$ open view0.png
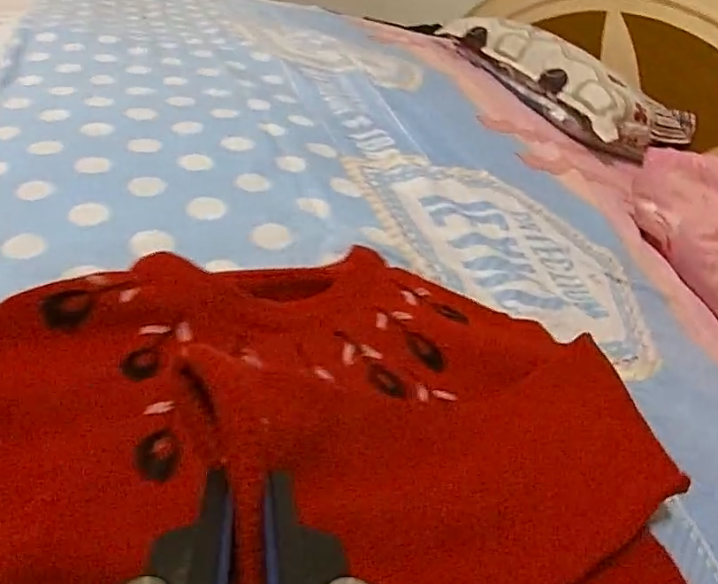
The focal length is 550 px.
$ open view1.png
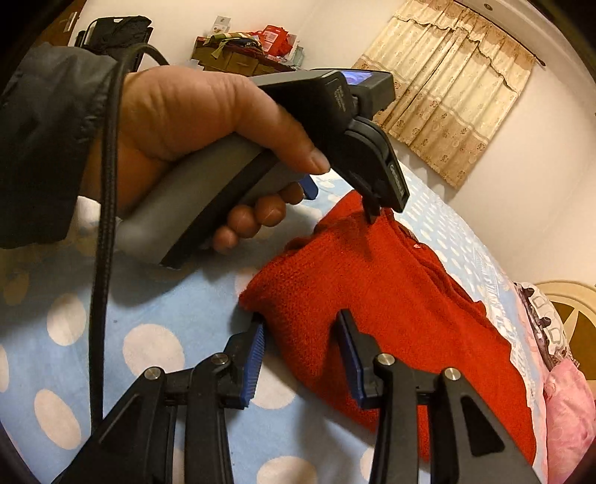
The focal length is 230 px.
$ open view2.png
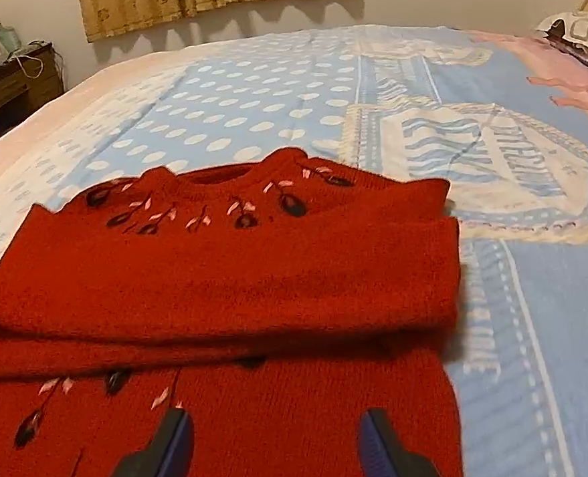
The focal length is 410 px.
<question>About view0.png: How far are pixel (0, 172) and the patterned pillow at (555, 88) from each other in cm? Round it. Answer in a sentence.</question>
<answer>The distance from pixel (0, 172) to the patterned pillow at (555, 88) is 105cm.</answer>
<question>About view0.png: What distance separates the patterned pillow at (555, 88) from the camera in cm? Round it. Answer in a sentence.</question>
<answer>Seen from the camera, the patterned pillow at (555, 88) lies at a depth of 105cm.</answer>
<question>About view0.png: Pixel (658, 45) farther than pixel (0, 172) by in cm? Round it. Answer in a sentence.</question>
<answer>The depth offset of pixel (658, 45) relative to pixel (0, 172) is 76cm.</answer>
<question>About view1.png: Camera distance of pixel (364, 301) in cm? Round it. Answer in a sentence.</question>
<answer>The distance from the camera to pixel (364, 301) is 14cm.</answer>
